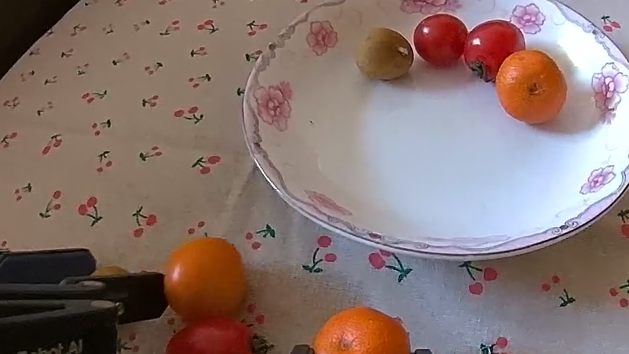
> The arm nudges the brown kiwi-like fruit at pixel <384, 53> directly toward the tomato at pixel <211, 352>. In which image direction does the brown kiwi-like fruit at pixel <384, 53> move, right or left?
left
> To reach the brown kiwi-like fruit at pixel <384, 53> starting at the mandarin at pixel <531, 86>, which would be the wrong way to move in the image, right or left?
right
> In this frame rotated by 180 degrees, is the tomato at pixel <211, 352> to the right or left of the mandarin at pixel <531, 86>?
right
